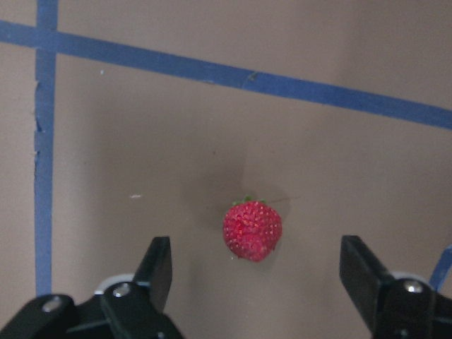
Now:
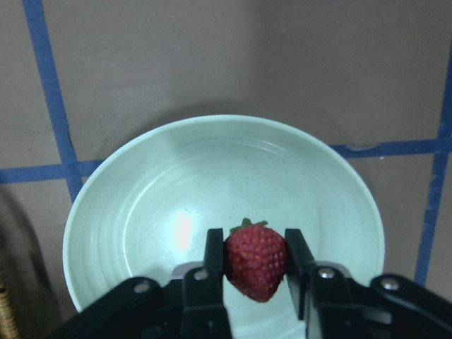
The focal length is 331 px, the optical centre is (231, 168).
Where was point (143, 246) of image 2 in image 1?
out of view
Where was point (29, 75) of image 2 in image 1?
out of view
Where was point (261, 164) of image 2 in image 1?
out of view
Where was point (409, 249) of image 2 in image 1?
[21, 182]
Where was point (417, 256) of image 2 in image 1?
[34, 194]
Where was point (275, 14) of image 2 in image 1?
out of view
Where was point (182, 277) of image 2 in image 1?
on the gripper
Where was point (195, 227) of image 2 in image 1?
out of view
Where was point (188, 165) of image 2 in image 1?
out of view
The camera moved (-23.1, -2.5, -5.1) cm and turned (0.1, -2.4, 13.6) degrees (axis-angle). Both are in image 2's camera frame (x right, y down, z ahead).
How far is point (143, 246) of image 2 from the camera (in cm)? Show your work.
Match in image 1: out of view, so can't triangulate
Estimated depth ≈ 21.7 cm
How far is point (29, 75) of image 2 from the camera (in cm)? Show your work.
Match in image 1: out of view, so can't triangulate
Estimated depth ≈ 18.6 cm
